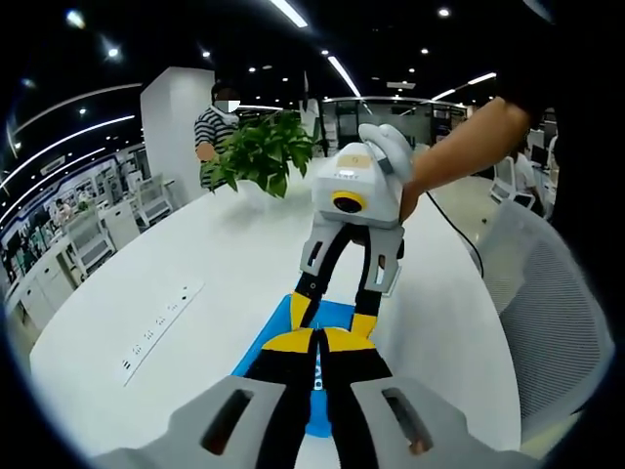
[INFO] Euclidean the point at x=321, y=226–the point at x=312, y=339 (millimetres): 127
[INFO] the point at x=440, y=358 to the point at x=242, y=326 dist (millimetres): 301
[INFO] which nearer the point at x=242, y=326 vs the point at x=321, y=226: point at x=321, y=226
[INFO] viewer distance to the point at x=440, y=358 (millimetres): 206
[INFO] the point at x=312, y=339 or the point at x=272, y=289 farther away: point at x=272, y=289
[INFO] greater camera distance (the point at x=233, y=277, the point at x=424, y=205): point at x=424, y=205
